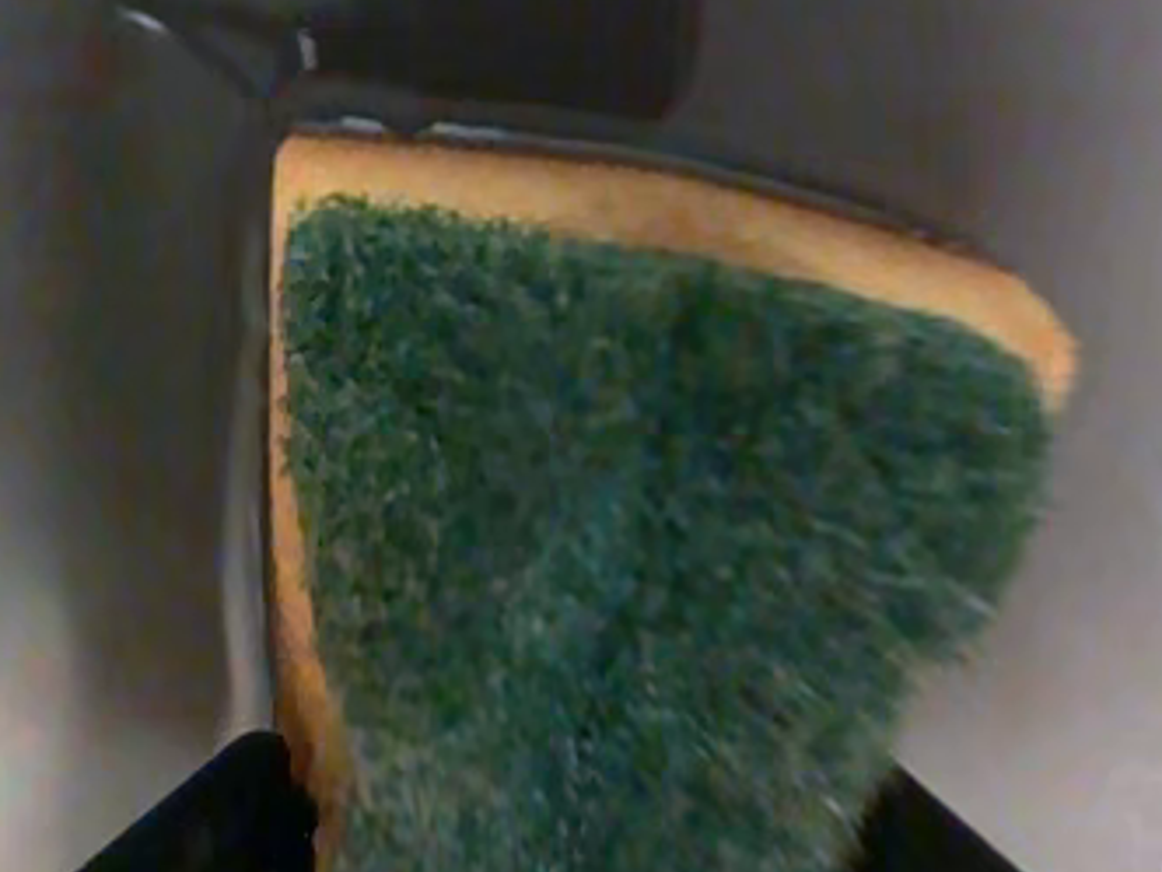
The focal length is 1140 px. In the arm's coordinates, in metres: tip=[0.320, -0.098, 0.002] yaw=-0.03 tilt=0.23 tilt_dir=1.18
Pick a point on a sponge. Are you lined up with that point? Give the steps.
Sponge: pixel (621, 569)
Going straight down, the gripper lands at: (545, 796)
Error right in the picture ≈ 0.003 m
Error up in the picture ≈ 0.025 m
Picture right, in the arm's axes = (cos(yaw), sin(yaw)) = (cos(-0.03), sin(-0.03)) = (1.000, -0.030)
Picture up, in the arm's axes = (-sin(yaw), cos(yaw)) = (0.030, 1.000)
Move = error right × picture right + error up × picture up = 0.003 × (1.000, -0.030) + 0.025 × (0.030, 1.000) = (0.004, 0.025) m
Target = tip + move = (0.320, -0.098) + (0.004, 0.025) = (0.324, -0.073) m
Distance to move = √(0.004² + 0.025²) = 0.025 m
Lined up (within 0.02 m)? 0.025 ≥ 0.02, so no
